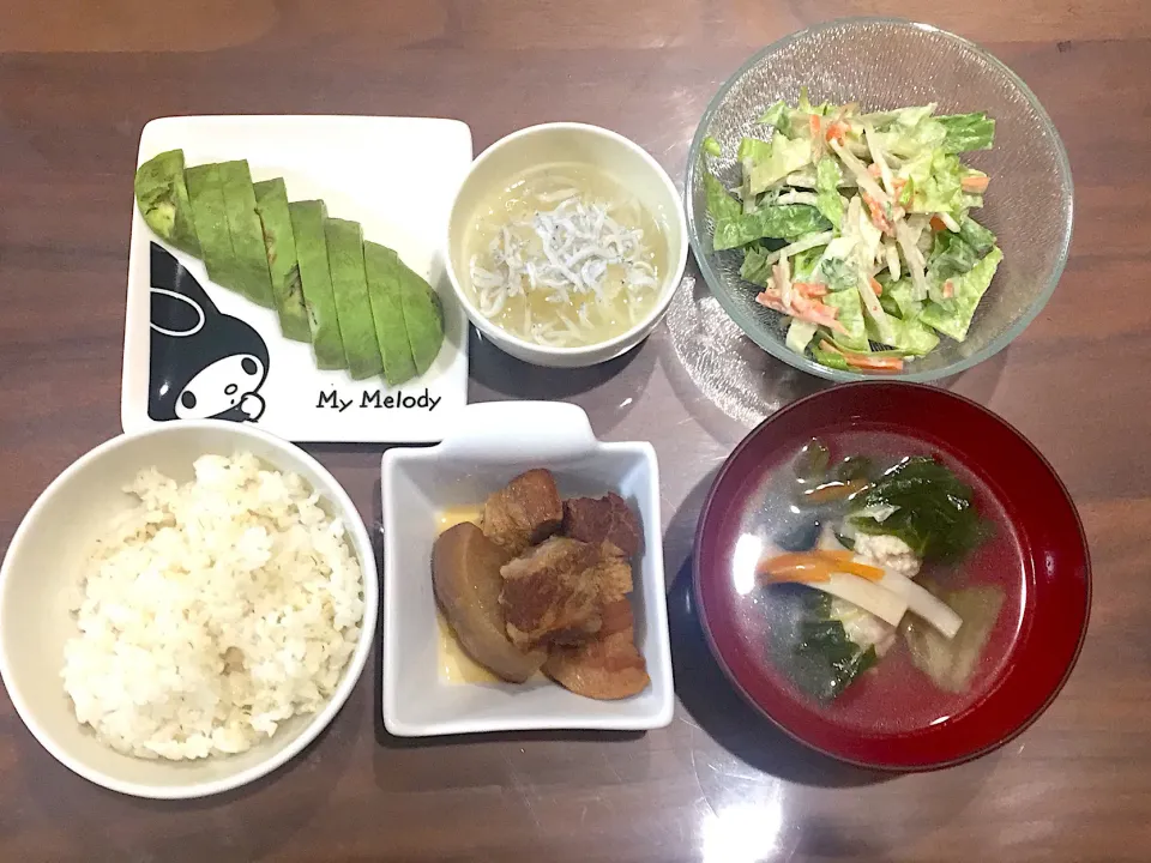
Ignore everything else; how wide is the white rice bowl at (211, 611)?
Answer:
Just about 9.7 centimetres.
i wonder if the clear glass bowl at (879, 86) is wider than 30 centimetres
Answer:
No.
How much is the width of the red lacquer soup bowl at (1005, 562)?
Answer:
About 11.5 centimetres, judging by the image.
